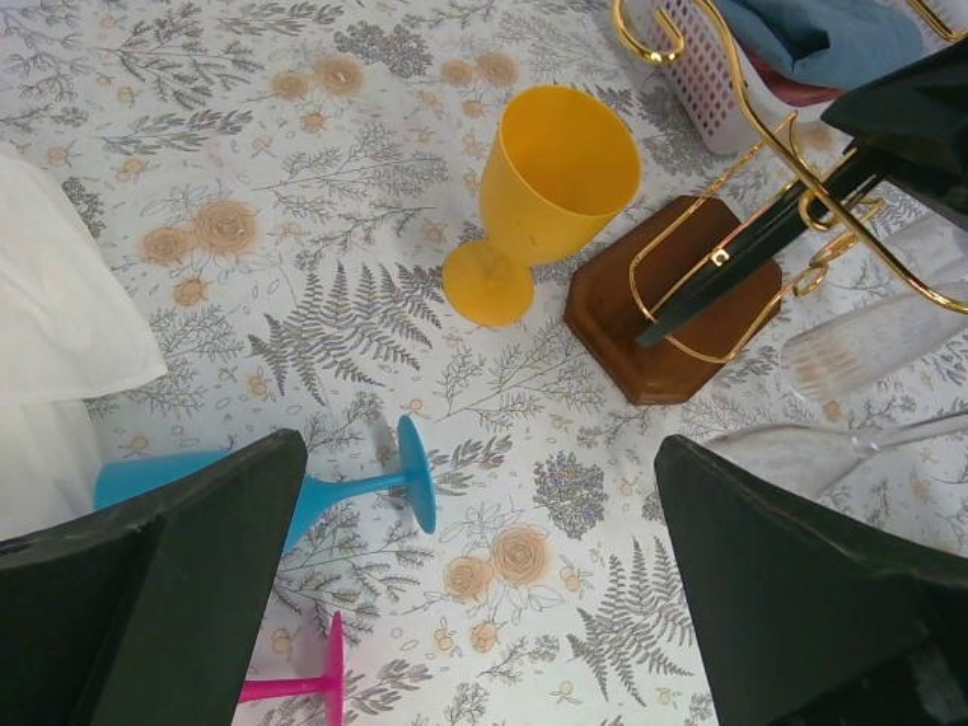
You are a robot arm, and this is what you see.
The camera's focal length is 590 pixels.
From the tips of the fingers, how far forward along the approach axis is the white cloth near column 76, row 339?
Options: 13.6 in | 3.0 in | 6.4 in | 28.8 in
6.4 in

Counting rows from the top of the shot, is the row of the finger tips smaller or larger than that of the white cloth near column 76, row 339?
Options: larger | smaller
larger

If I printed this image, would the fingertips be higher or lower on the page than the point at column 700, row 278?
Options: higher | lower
lower

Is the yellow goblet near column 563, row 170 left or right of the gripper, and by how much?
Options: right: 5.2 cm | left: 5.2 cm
right: 5.2 cm

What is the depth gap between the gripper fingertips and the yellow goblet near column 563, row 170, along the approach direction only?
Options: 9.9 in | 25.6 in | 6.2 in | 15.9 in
9.9 in

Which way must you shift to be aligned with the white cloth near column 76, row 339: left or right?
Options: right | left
left

